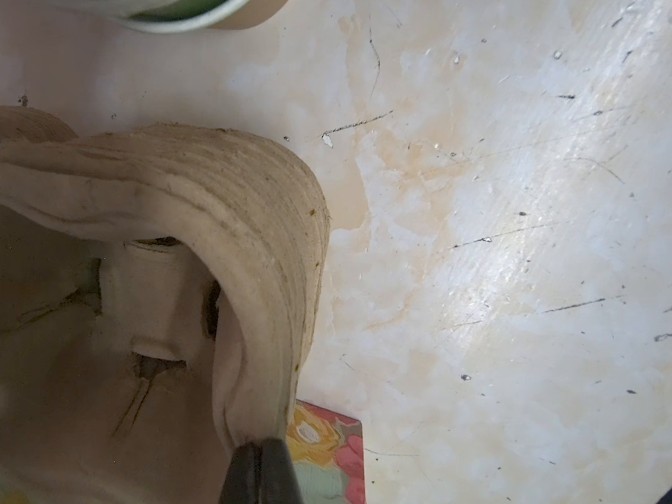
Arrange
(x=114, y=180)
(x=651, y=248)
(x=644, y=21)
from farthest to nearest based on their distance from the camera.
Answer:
1. (x=651, y=248)
2. (x=644, y=21)
3. (x=114, y=180)

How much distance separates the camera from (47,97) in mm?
199

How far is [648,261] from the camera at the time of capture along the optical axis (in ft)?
0.725

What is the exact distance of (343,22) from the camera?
0.620ft

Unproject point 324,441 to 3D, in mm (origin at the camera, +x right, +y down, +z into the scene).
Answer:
(-9, 100, 231)

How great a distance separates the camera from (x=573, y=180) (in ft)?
0.688

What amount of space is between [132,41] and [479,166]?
185mm

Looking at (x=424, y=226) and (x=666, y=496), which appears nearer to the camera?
(x=424, y=226)

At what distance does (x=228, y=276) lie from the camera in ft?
0.256

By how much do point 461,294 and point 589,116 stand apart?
0.093 m

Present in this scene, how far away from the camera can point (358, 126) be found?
203mm

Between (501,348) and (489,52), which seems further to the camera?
(501,348)

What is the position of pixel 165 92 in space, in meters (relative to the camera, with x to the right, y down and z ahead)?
(-0.091, -0.080, 0.198)

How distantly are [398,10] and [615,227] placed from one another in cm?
13.8

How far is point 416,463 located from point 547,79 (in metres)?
0.208

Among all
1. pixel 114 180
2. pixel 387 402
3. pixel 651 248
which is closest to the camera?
pixel 114 180

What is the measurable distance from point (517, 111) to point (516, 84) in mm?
11

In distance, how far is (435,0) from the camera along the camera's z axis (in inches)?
7.34

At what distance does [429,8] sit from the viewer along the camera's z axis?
188 mm

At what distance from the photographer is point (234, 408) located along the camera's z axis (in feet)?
0.278

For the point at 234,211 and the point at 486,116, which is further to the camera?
the point at 486,116

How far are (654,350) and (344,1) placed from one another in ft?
0.719

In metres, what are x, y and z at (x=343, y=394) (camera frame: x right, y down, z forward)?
(0.002, 0.081, 0.250)
